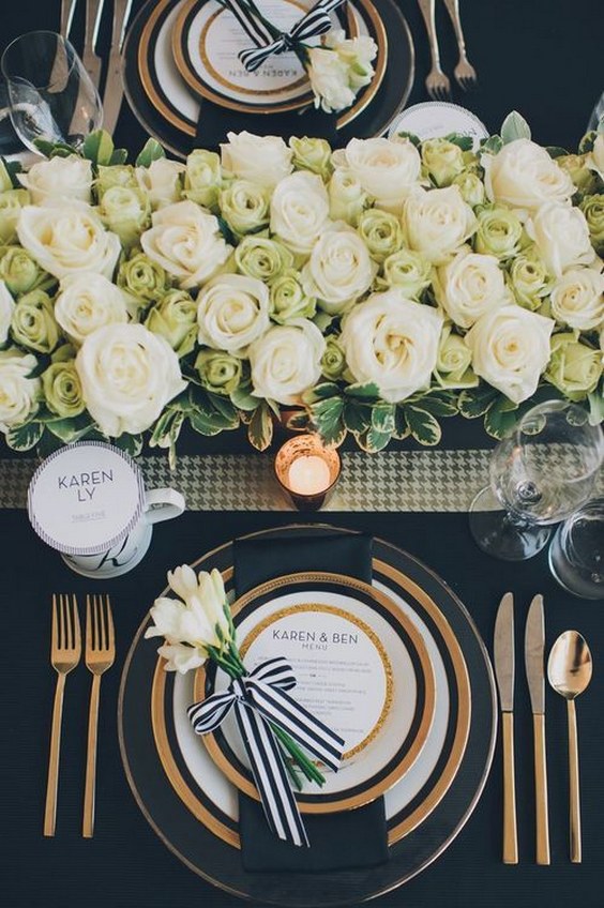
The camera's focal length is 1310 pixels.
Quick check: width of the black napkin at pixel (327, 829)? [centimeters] around 12cm
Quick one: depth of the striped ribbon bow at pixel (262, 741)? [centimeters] around 107cm
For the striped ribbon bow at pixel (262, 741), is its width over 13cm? no
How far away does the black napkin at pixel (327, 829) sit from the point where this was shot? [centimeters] around 108cm
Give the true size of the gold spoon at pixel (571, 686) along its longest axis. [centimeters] around 20cm
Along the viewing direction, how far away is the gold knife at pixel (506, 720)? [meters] around 1.12m
